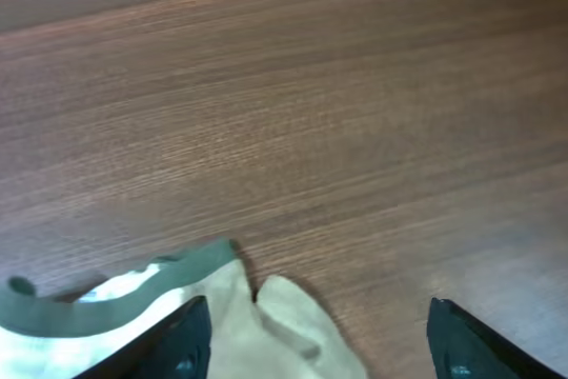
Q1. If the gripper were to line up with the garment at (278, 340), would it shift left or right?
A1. Left

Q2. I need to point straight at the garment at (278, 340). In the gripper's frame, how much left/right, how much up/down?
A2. Left by 2.6 centimetres, down by 7.8 centimetres

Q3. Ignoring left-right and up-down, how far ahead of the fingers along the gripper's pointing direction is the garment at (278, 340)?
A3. About 5.9 centimetres

